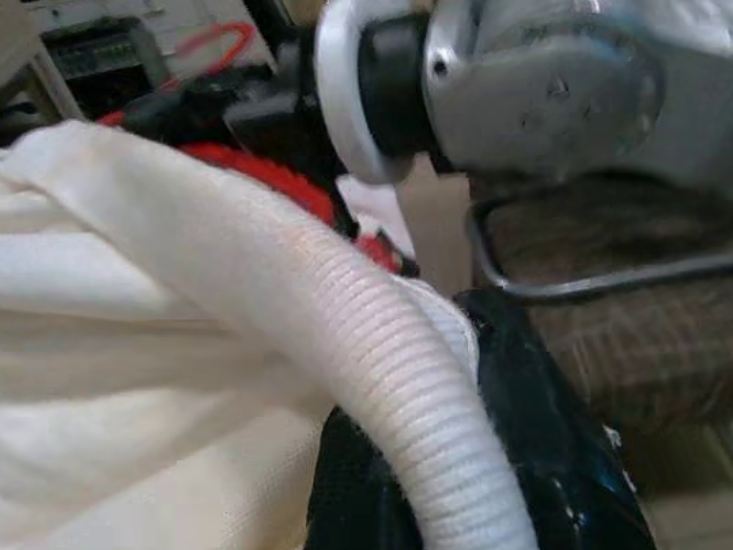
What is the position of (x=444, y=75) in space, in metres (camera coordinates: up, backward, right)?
(0.057, -0.155, 0.022)

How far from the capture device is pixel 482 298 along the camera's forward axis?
77 mm

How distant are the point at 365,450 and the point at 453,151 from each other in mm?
125

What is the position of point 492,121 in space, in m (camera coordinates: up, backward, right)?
(0.045, -0.159, 0.037)

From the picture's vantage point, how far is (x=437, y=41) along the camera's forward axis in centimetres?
15.4

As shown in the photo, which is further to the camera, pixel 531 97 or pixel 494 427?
pixel 531 97

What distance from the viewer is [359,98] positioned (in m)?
0.170

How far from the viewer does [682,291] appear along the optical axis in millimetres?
684

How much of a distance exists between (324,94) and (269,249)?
112mm

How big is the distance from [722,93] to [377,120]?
9.6 centimetres

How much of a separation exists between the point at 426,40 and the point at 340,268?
11.7 cm

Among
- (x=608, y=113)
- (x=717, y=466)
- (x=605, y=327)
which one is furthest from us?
(x=717, y=466)

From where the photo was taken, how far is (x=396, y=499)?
0.060 metres

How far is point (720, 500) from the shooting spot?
85.7 cm

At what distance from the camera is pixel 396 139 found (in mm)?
176

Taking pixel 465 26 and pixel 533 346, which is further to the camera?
pixel 465 26

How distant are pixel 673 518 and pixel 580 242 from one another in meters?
0.477

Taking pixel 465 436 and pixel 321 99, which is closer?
pixel 465 436

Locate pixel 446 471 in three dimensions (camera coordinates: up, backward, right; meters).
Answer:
(-0.020, -0.056, 0.008)

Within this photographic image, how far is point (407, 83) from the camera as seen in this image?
6.46 inches

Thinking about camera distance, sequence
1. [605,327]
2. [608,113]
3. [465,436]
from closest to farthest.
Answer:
[465,436] < [608,113] < [605,327]

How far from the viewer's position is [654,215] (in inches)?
31.04
